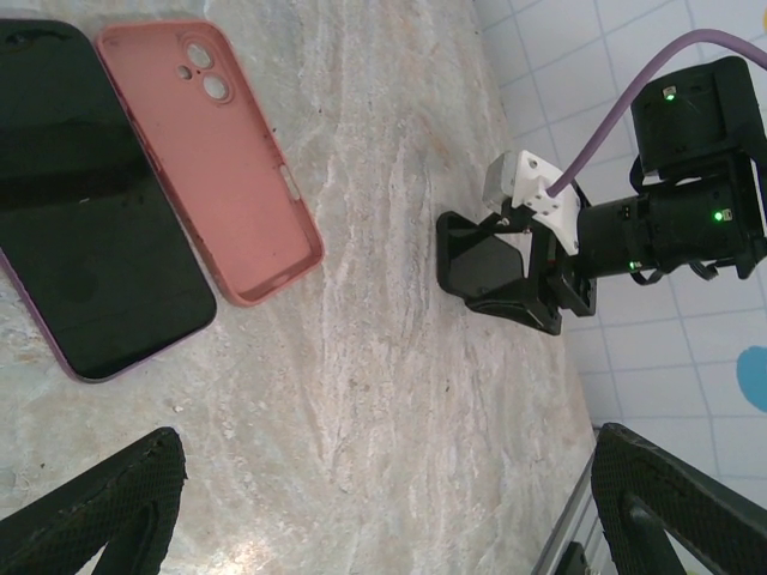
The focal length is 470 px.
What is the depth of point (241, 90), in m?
0.277
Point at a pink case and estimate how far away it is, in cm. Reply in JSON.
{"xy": [209, 155], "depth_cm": 25.4}
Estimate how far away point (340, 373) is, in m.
0.299
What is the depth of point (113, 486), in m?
0.072
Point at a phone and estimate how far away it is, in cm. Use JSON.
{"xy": [84, 205], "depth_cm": 19.6}
